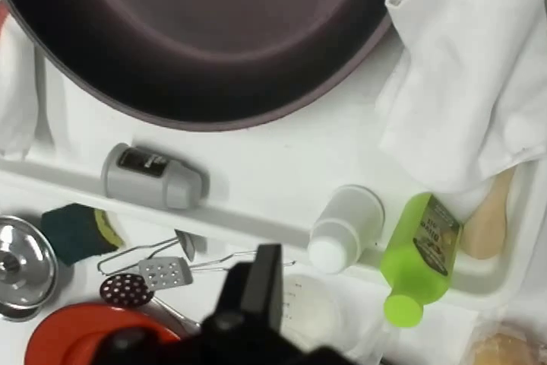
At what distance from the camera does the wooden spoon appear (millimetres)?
391 millimeters.

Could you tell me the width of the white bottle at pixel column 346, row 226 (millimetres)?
About 44 millimeters, judging by the image.

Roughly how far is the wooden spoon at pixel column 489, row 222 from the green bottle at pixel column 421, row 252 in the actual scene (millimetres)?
Just about 75 millimeters.

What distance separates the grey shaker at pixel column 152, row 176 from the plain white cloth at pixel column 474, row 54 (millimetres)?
Close to 256 millimeters.

